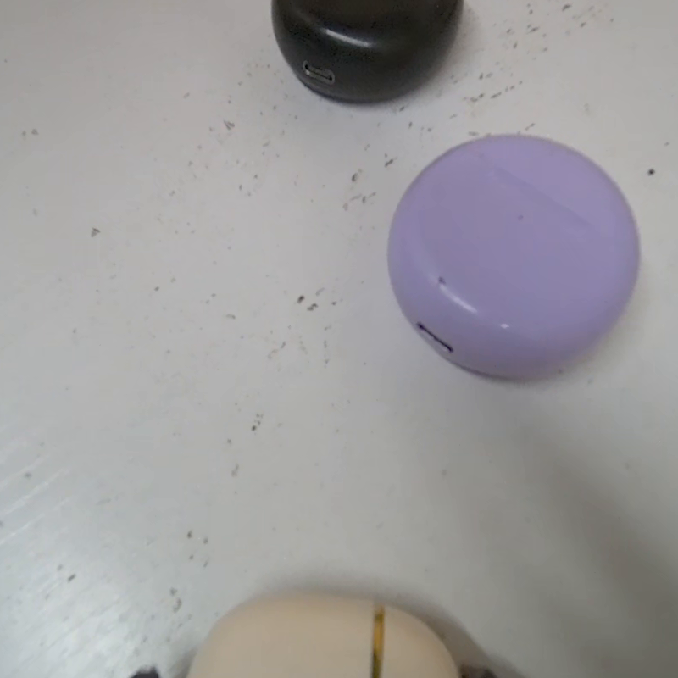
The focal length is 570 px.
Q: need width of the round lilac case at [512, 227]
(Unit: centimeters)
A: I'd put it at 4.7 centimetres.
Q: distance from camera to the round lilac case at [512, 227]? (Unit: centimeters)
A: I'd say 11.0 centimetres.
